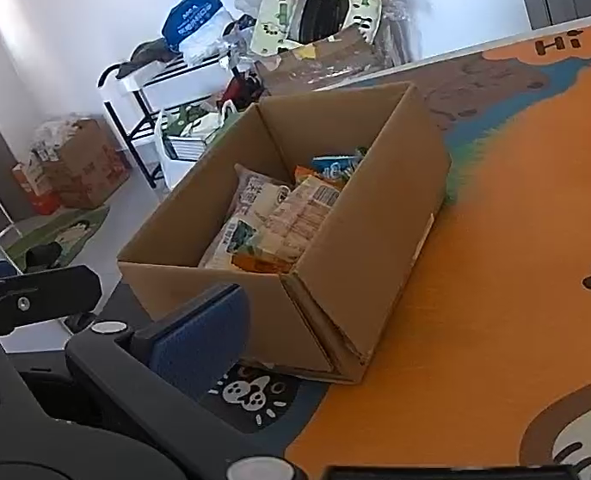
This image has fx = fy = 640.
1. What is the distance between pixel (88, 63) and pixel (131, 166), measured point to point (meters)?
0.49m.
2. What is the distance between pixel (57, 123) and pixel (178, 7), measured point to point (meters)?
0.95m.
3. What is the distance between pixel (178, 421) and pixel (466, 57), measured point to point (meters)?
0.69m.
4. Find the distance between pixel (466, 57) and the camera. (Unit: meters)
0.69m.
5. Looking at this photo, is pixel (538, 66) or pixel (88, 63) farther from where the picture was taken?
Pixel (88, 63).
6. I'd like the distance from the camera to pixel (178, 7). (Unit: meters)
2.16m.
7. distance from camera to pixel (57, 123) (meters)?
2.76m.
